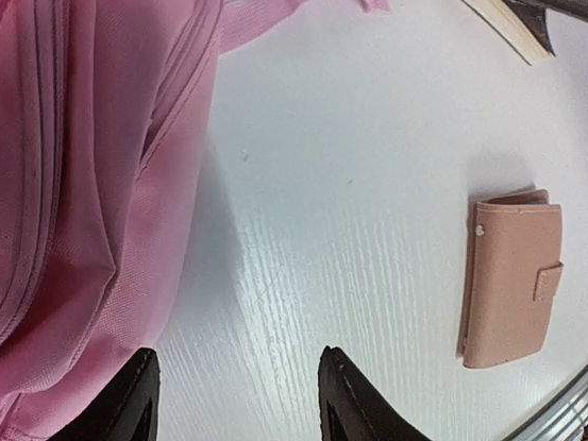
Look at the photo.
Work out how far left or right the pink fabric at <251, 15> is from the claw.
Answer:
right 3 mm
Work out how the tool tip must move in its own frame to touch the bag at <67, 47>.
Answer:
left 66 mm / up 81 mm / forward 65 mm
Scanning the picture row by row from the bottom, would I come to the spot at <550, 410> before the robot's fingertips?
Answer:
yes
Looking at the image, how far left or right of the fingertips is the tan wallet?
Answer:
right 164 mm
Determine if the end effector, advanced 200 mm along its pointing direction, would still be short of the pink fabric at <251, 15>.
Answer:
no
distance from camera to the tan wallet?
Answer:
171 mm
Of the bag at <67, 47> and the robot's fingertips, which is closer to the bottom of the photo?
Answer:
the robot's fingertips
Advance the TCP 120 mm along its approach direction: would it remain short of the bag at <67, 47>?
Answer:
no
